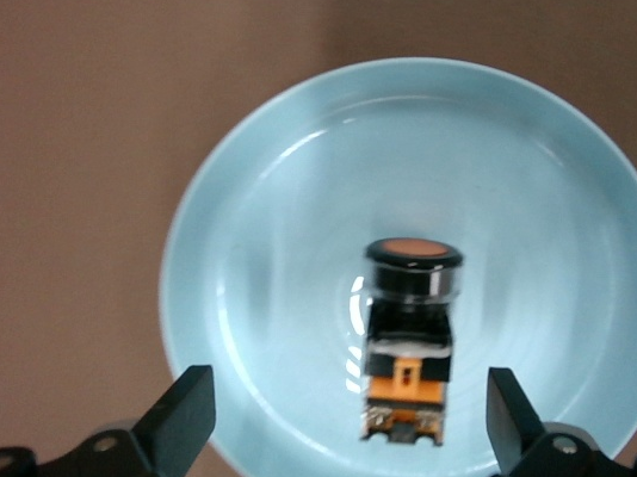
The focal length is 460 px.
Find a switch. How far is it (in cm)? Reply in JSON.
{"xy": [409, 334], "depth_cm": 15.0}
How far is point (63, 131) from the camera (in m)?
0.180
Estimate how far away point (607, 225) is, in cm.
16.6
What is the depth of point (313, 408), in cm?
18.9
